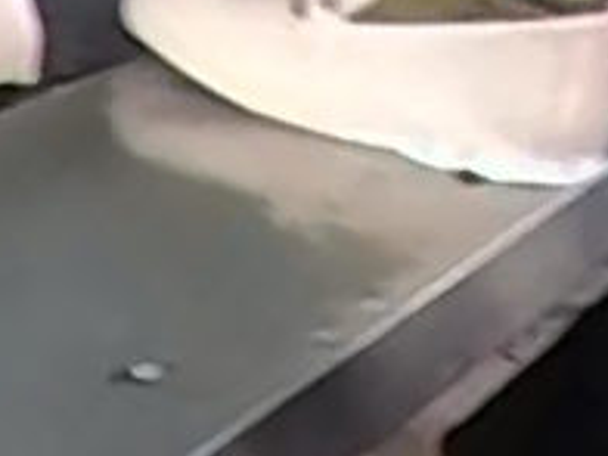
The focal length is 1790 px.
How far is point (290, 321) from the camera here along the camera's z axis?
27.19 inches

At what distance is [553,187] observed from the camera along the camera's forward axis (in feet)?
2.73

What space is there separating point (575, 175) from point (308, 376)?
0.23m

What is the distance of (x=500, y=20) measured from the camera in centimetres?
82.8

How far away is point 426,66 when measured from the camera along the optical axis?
820 millimetres

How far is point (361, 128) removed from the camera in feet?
2.80

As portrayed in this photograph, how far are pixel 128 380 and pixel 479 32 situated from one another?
255 mm

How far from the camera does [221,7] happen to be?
33.88 inches

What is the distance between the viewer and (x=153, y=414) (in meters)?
0.64

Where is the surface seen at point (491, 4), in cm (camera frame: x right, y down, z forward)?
(8.7, -10.3, 83.4)

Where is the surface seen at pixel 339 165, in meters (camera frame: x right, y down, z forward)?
(0.016, -0.028, 0.824)

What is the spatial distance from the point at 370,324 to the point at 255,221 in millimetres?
152

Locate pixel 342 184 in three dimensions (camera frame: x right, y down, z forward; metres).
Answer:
(0.018, -0.020, 0.820)

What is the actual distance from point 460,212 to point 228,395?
0.713 feet

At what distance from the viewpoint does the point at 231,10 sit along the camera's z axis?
0.86 metres

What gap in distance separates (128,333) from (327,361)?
7.6cm

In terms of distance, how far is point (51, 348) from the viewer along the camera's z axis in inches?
26.49
